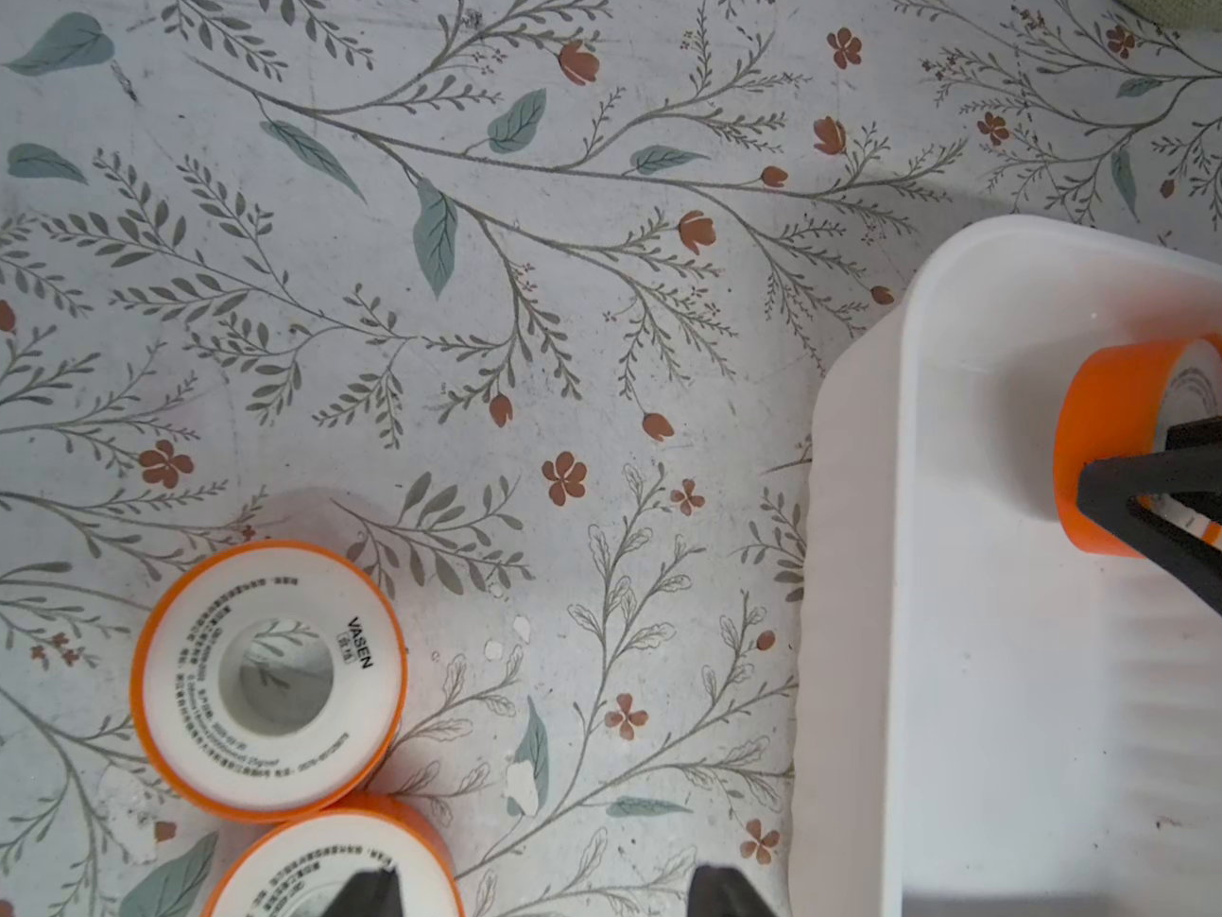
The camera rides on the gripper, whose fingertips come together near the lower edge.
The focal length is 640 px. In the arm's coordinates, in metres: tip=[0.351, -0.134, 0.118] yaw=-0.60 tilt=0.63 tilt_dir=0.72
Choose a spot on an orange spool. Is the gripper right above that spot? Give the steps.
Orange spool: pixel (1150, 386)
Where the gripper would land: (501, 760)
Error right in the picture ≈ 0.197 m
Error up in the picture ≈ 0.109 m
Picture right, in the arm's axes = (cos(yaw), sin(yaw)) = (cos(-0.60), sin(-0.60)) = (0.825, -0.565)
Picture up, in the arm's axes = (-sin(yaw), cos(yaw)) = (0.565, 0.825)
Move = error right × picture right + error up × picture up = 0.197 × (0.825, -0.565) + 0.109 × (0.565, 0.825) = (0.224, -0.021) m
New position = tip + move = (0.351, -0.134) + (0.224, -0.021) = (0.575, -0.155) m
Distance to move = √(0.224² + (-0.021)²) = 0.225 m
Lined up (within 0.02 m)? 0.225 ≥ 0.02, so no
